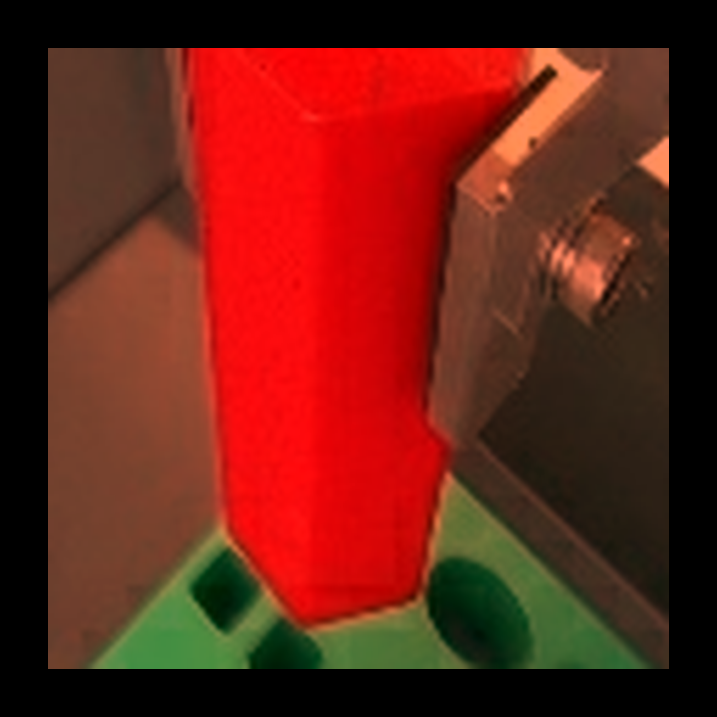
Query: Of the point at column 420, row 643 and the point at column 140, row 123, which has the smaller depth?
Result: the point at column 420, row 643
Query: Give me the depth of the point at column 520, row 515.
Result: 488 millimetres
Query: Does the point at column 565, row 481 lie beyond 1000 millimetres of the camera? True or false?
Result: false
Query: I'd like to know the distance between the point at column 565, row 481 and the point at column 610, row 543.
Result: 33 millimetres
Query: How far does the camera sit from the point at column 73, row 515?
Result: 477 millimetres
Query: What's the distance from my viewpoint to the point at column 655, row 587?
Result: 459 millimetres
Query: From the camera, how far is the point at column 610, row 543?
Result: 467 millimetres
